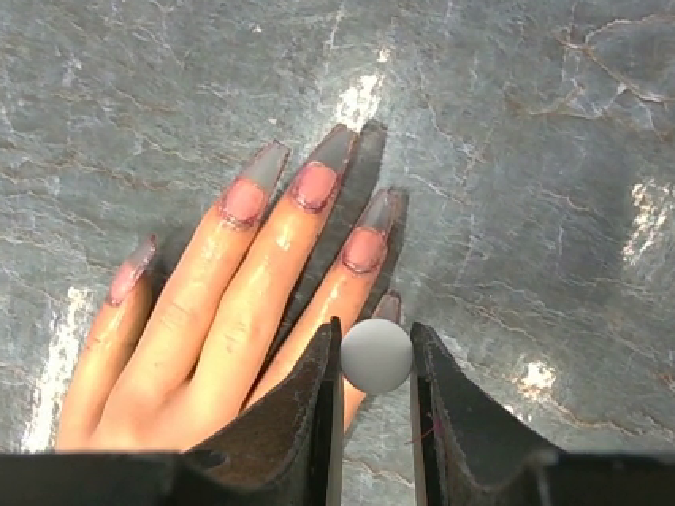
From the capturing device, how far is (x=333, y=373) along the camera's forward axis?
13.2cm

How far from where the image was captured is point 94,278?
0.223m

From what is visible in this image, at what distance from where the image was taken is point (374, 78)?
0.169m

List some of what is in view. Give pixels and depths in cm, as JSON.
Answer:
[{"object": "nails", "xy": [316, 184], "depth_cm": 16.1}, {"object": "round grey brush cap", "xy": [379, 356], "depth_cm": 13.9}]

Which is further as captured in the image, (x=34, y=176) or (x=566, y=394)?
(x=34, y=176)

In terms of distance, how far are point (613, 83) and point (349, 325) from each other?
0.311 ft

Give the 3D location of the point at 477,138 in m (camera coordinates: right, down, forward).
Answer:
(0.038, -0.030, 0.163)

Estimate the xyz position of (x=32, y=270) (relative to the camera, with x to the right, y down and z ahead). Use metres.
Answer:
(-0.110, 0.006, 0.233)

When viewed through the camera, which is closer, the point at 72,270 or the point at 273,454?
the point at 273,454

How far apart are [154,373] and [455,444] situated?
0.415 ft

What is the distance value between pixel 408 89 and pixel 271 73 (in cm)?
4.1

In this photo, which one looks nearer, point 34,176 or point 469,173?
point 469,173

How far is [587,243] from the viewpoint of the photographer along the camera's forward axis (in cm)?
15.9

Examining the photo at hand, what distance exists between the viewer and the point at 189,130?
19.5cm

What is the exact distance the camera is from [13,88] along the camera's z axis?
21.5 centimetres

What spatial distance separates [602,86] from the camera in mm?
148

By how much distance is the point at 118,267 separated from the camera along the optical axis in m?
0.218

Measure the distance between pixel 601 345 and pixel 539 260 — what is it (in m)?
0.029
